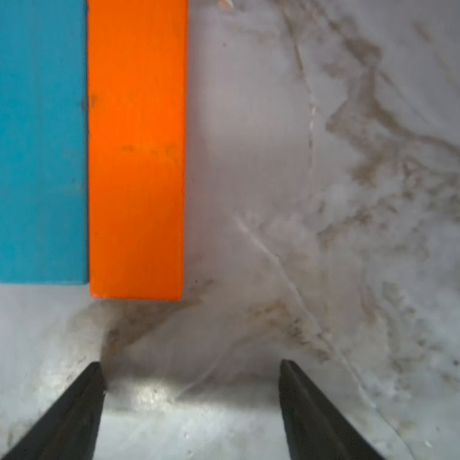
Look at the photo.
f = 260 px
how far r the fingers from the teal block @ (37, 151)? About 8.8 cm
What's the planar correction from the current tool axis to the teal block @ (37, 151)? 4.8 cm left, then 7.2 cm up
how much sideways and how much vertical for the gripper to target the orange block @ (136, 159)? 1.8 cm left, then 7.0 cm up
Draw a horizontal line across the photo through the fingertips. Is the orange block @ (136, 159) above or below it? Above
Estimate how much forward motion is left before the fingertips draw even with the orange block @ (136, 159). About 1.7 cm
